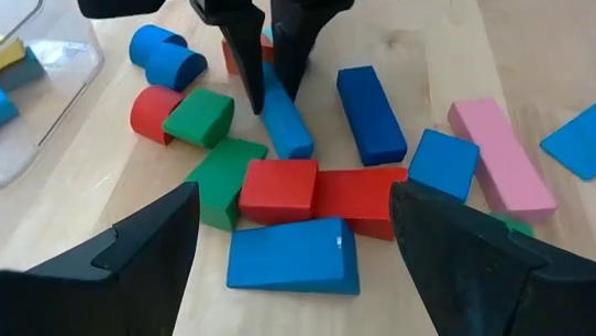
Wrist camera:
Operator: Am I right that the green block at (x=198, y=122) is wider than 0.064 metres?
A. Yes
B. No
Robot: B
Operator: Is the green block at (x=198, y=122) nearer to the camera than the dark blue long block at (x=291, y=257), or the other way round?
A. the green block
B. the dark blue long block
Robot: B
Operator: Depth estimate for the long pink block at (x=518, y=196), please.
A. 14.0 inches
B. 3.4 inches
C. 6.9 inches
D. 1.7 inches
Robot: C
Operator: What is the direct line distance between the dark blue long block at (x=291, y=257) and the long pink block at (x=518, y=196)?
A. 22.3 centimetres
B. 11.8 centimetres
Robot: B
